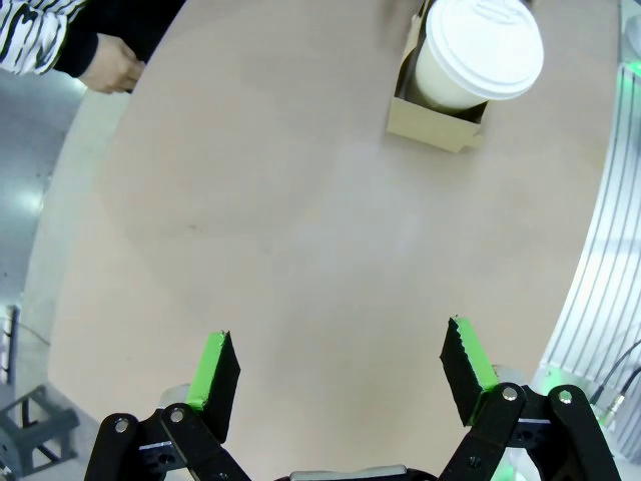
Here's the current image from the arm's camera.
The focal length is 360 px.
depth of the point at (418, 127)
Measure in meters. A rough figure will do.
0.34 meters
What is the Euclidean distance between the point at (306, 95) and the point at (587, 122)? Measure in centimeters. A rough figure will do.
35 centimeters
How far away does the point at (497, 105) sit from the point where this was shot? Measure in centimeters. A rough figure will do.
37 centimeters
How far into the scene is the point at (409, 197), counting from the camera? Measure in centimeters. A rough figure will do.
38 centimeters
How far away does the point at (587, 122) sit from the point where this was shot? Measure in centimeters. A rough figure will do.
35 centimeters
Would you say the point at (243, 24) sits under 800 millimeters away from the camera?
yep
